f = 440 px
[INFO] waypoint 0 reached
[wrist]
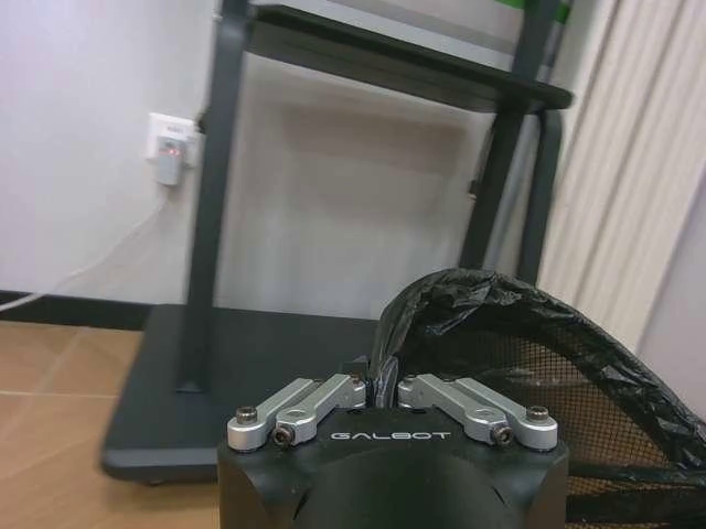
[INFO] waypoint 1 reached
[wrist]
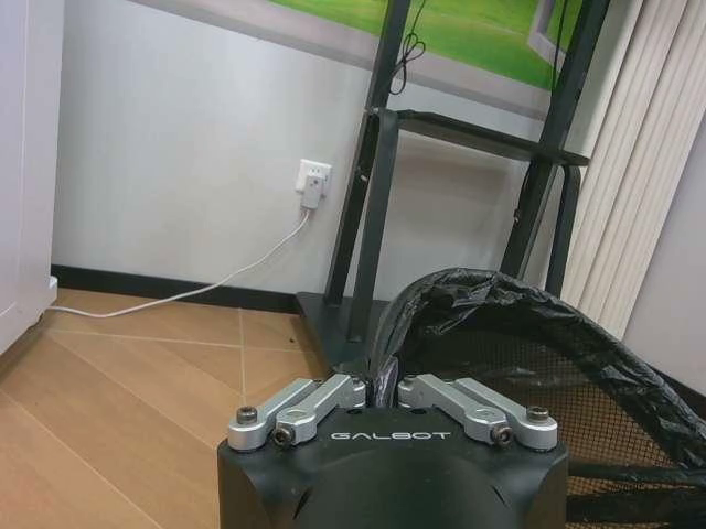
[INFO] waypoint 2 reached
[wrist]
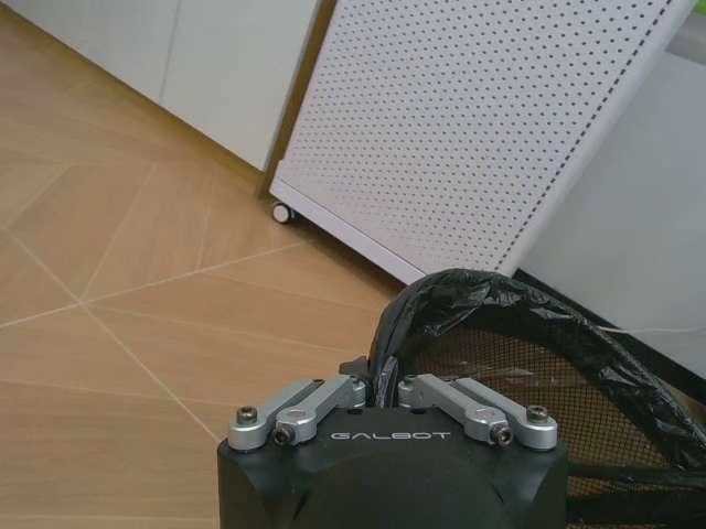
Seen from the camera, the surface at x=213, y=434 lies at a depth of 49.4 cm.
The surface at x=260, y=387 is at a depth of 58.3 cm.
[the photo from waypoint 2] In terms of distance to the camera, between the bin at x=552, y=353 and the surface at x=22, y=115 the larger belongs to the surface at x=22, y=115.
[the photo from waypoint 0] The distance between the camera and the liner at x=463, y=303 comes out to 25.3 cm.
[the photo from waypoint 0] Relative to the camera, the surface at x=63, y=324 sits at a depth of 85.1 cm.
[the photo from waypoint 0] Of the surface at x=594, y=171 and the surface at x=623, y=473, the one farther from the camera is the surface at x=594, y=171.
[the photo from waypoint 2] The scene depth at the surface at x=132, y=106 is 127.9 cm.
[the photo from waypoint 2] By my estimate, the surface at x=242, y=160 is 111.0 cm from the camera.
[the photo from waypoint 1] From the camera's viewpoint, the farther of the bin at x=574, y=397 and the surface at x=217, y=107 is the surface at x=217, y=107.
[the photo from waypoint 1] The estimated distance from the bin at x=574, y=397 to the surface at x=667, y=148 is 129.6 cm.
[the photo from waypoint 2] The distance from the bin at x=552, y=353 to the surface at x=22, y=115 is 119.5 cm.
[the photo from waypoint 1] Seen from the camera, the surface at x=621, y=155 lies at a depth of 121.1 cm.
